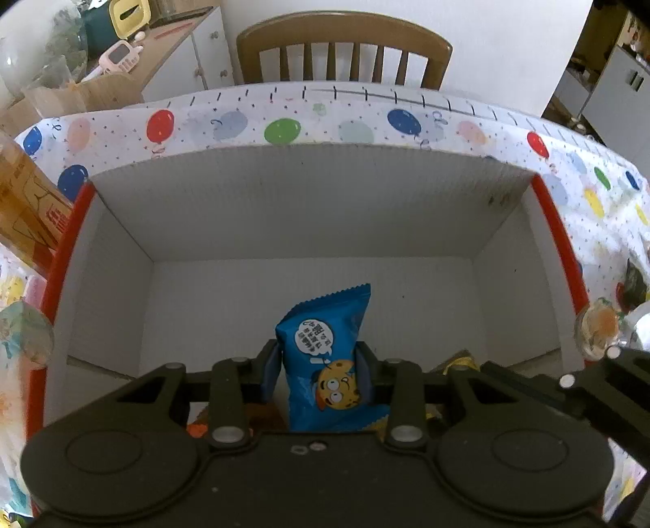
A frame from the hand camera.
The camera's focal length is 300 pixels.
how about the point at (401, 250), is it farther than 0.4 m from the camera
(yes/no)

no

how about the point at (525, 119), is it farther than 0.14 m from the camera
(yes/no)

yes

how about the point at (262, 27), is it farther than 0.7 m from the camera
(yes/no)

no

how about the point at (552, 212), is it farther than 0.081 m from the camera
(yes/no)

yes

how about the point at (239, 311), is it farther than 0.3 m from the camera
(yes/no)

no

